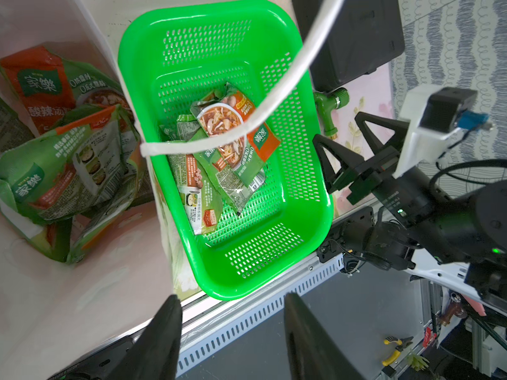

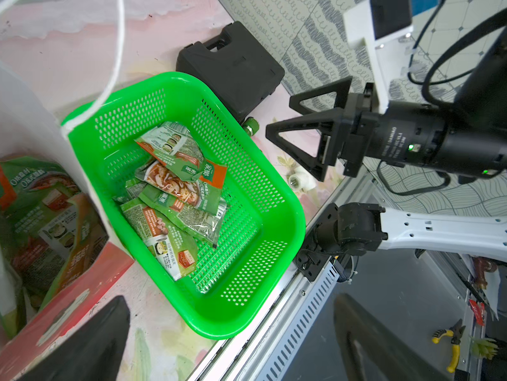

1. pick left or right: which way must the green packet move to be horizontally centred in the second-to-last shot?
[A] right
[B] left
A
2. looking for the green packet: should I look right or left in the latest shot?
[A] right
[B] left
B
